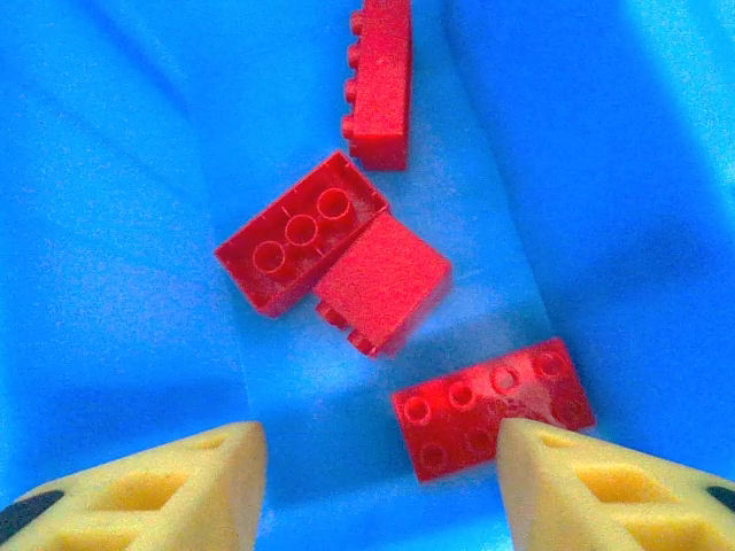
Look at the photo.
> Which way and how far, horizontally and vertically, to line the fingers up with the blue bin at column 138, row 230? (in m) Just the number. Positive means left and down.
(0.076, -0.024)
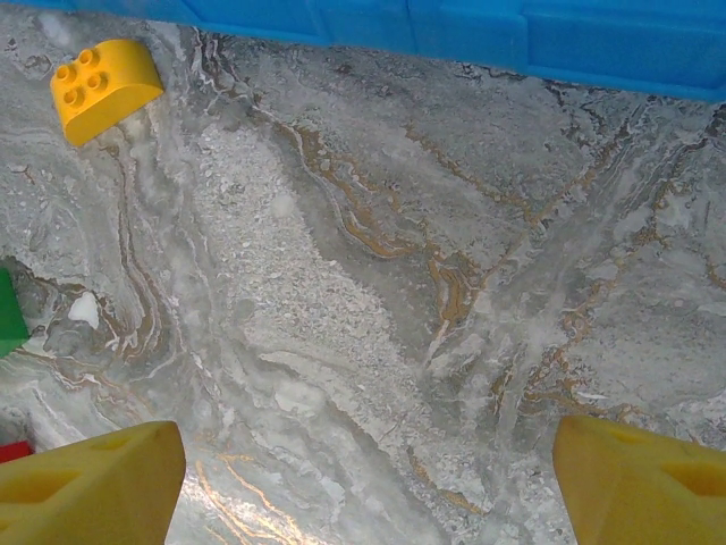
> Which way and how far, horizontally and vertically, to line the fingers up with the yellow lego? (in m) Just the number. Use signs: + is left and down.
(0.137, -0.061)
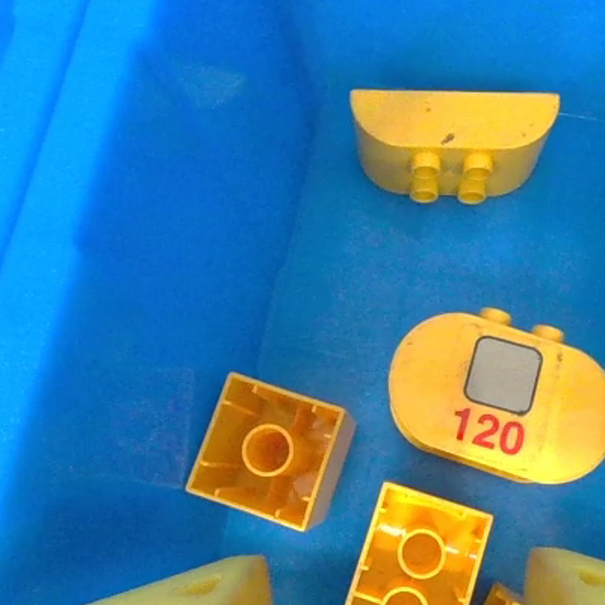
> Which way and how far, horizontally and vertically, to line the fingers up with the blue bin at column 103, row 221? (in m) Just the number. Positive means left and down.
(0.048, -0.051)
